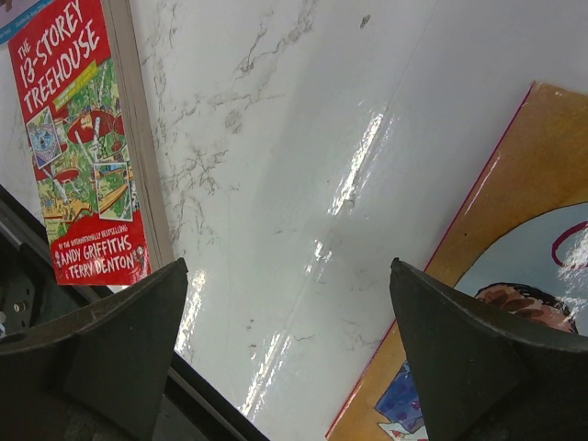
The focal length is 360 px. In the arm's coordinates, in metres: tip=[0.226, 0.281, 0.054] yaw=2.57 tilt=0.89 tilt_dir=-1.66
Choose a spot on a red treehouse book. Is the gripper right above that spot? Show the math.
Red treehouse book: at (60, 54)
Where the gripper would land: (330, 253)
Gap right in the image: about -0.194 m
Gap up in the image: about 0.127 m
Image right, in the arm's axes = (cos(yaw), sin(yaw)) = (cos(2.57), sin(2.57)) = (-0.841, 0.541)
Image up, in the arm's axes = (-sin(yaw), cos(yaw)) = (-0.541, -0.841)
Move = gap right * image right + gap up * image up = -0.194 * (-0.841, 0.541) + 0.127 * (-0.541, -0.841) = (0.094, -0.212) m
Target = tip + move = (0.226, 0.281) + (0.094, -0.212) = (0.320, 0.069) m
Length of the move = sqrt(0.094^2 + (-0.212)^2) = 0.232 m
Lined up (within 0.02 m)? 0.232 >= 0.02, so no
